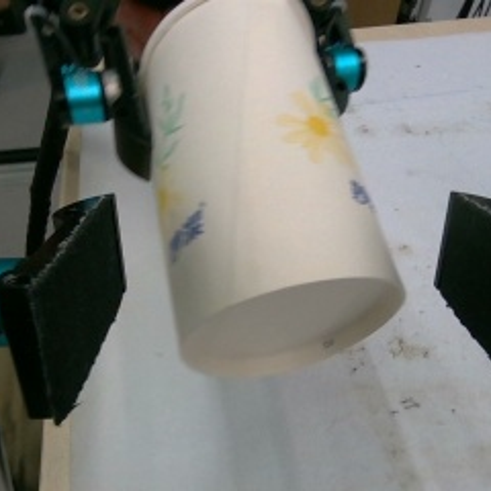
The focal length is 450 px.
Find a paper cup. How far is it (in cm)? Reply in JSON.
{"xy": [285, 285], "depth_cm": 8.9}
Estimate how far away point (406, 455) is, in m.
0.201
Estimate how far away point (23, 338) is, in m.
0.065
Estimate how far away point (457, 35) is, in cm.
53.7
